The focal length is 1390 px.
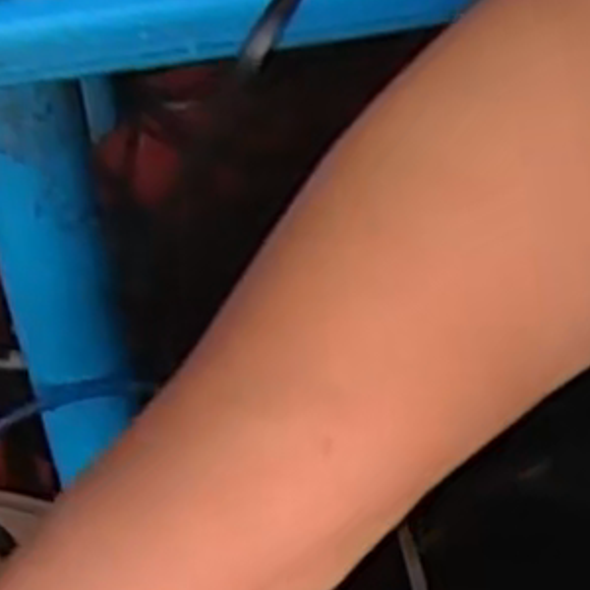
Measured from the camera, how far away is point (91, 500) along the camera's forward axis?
0.267 meters

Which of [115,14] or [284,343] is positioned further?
[115,14]

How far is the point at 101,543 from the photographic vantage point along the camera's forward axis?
26.2 centimetres

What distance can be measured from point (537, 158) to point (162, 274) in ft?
3.009

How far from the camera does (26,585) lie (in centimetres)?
25.9

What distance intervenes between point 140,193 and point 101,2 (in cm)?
67.4

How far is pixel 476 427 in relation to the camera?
0.306 m

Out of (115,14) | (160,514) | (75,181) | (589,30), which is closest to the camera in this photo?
(160,514)

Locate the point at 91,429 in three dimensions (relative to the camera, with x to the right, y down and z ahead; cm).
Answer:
(-11.4, 7.5, 78.0)

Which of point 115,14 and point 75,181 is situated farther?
point 75,181

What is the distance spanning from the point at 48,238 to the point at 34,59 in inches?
6.89

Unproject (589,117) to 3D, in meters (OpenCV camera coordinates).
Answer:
(0.063, -0.038, 0.301)

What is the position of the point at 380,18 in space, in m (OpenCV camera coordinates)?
(0.032, -0.104, 0.521)

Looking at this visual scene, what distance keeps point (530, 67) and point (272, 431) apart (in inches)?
3.95

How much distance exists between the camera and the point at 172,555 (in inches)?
10.47

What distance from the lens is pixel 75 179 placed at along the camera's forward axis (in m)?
0.657

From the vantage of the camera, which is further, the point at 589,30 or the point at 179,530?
the point at 589,30

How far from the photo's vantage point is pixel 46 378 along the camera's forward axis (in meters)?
0.755

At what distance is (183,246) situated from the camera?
1.194 meters

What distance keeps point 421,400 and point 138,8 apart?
266 mm

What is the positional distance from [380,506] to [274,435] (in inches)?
1.41

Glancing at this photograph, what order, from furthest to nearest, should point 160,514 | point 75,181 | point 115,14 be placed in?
point 75,181
point 115,14
point 160,514

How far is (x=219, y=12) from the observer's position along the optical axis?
1.678ft
